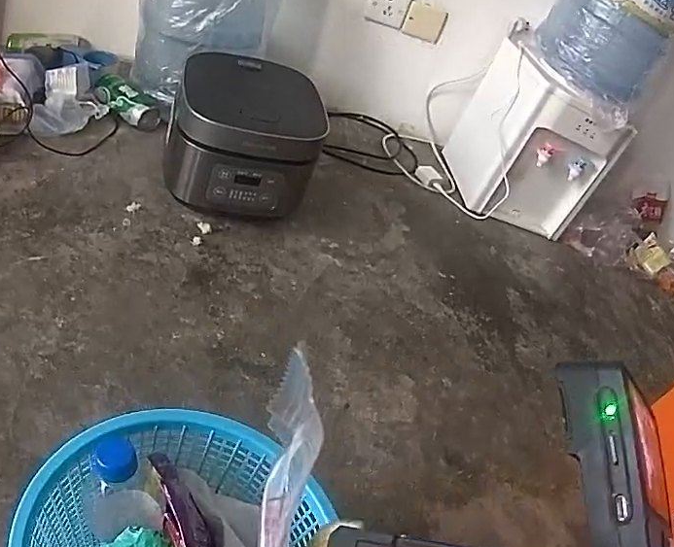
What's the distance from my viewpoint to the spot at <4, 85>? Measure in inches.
36.5 in, roughly.
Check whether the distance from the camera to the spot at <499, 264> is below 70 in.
Yes
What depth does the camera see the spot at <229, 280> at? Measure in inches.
It's 35.1 in away.
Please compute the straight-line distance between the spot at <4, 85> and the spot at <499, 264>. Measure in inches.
They're about 39.7 in apart.
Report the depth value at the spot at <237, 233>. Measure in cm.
Approximately 97.4 cm.
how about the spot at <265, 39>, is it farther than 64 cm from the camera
Yes
